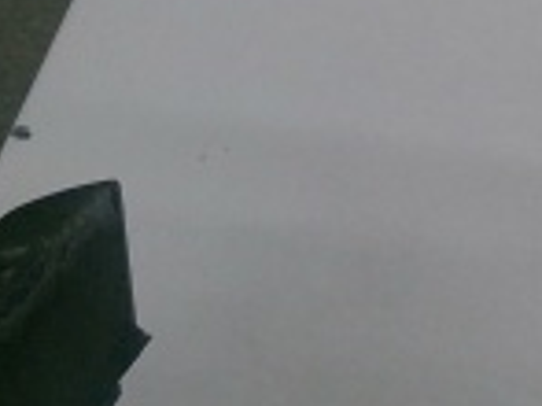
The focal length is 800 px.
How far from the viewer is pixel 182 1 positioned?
8.58 inches

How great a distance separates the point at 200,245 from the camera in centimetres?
17.2

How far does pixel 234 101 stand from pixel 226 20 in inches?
1.15

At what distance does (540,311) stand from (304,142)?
67 mm

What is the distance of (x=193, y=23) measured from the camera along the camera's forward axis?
0.213 m

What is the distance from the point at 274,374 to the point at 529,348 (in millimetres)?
51

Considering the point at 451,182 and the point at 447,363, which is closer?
the point at 447,363

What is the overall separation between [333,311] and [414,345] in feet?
0.058

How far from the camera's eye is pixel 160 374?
155 mm

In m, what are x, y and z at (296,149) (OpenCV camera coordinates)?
(0.007, -0.012, 0.188)

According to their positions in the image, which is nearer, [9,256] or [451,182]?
[9,256]

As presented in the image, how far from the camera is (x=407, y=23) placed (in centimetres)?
21.5

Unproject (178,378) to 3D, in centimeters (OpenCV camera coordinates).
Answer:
(-1.7, 3.3, 15.4)

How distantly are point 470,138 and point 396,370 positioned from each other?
0.065 meters

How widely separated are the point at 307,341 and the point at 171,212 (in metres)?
0.042

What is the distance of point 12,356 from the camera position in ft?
0.241

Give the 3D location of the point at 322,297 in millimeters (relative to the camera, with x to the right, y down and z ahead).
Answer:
(11, 19, 165)

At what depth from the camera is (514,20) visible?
21.7 centimetres

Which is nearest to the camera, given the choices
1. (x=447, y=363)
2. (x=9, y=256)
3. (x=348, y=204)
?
(x=9, y=256)

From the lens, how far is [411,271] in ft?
0.551

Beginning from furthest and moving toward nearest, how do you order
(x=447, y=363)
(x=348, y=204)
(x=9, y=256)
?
(x=348, y=204) > (x=447, y=363) > (x=9, y=256)

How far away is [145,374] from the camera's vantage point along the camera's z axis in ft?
0.507
